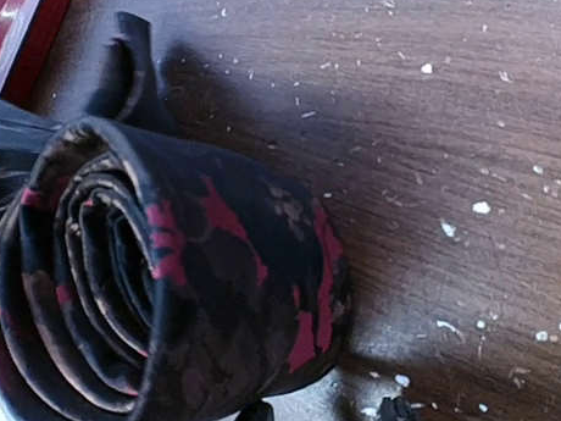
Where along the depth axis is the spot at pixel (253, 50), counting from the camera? around 14 cm
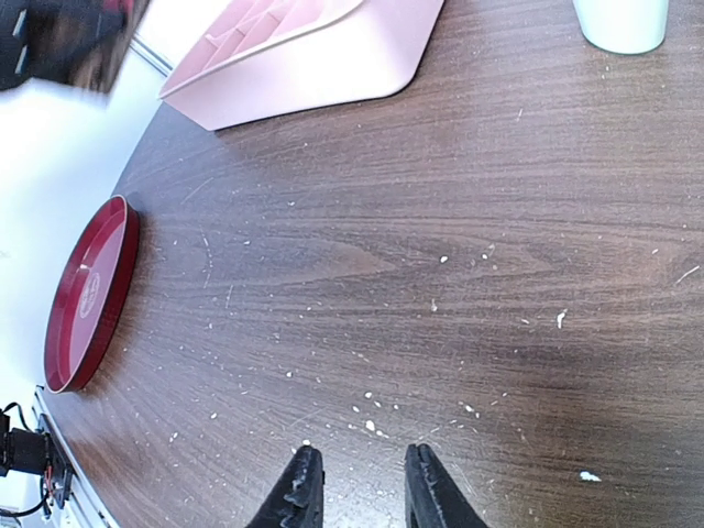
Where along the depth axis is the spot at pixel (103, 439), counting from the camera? around 30 cm
